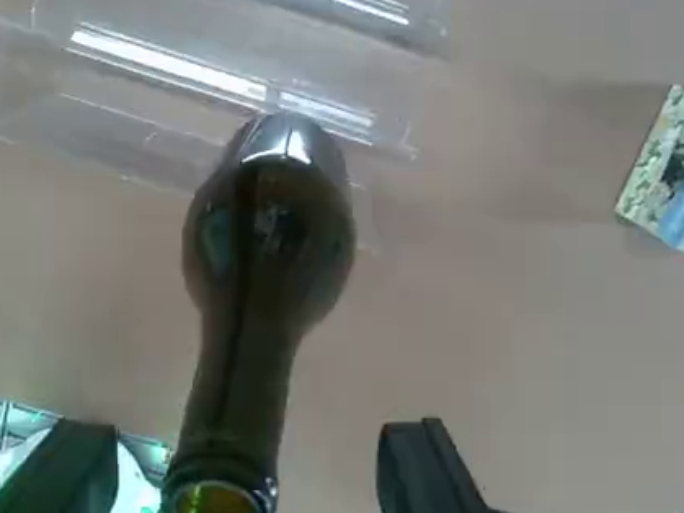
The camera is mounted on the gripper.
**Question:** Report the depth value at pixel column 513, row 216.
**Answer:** Estimated at 59.6cm.

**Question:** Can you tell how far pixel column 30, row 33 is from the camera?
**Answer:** Pixel column 30, row 33 sits about 51.1cm away.

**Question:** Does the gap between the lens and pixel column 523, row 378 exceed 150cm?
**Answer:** Nope

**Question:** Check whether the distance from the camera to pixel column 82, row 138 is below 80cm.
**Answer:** Yep

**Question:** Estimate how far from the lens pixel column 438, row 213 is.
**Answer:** Maybe 59.2cm.

